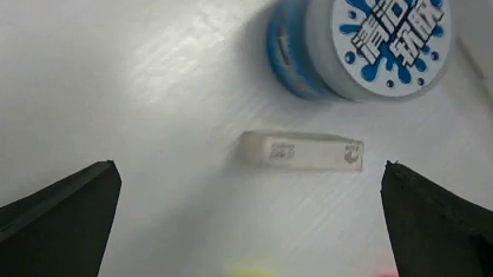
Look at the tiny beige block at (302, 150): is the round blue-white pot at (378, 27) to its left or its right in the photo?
right
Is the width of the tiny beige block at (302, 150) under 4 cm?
Yes
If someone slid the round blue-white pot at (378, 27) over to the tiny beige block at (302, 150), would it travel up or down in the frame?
down
